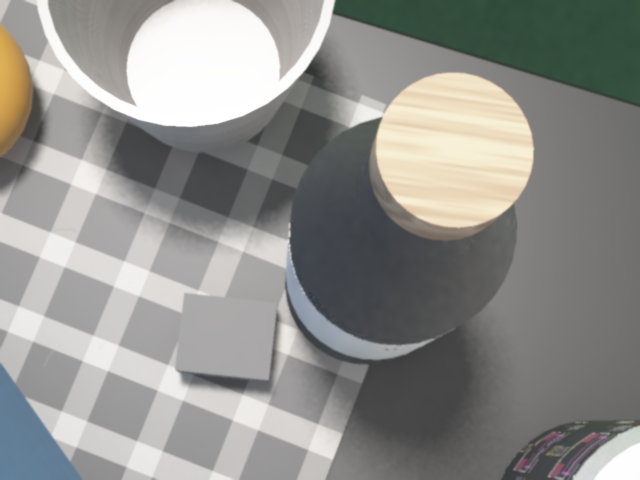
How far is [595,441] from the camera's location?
14.60 inches

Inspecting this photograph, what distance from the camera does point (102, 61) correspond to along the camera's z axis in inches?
17.02

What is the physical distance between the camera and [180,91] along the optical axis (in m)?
0.470

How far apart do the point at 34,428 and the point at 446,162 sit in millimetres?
242

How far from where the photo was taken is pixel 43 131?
1.540 ft

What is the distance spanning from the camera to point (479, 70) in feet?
1.581

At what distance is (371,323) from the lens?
319mm

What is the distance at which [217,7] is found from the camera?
1.558ft

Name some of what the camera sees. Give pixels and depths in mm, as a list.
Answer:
- bottle (408, 220): 242 mm

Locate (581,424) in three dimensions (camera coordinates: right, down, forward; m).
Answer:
(0.090, 0.064, 0.431)

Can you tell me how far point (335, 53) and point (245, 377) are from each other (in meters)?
0.131

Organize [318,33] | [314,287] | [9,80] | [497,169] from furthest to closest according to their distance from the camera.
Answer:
[9,80]
[318,33]
[314,287]
[497,169]

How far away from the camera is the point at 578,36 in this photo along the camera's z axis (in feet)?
2.692

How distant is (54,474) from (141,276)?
0.283ft

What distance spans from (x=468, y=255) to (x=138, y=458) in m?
0.205

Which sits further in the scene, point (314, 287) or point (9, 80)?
point (9, 80)

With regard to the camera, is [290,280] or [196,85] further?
[196,85]

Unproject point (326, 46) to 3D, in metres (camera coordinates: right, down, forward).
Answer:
(0.002, -0.074, 0.481)
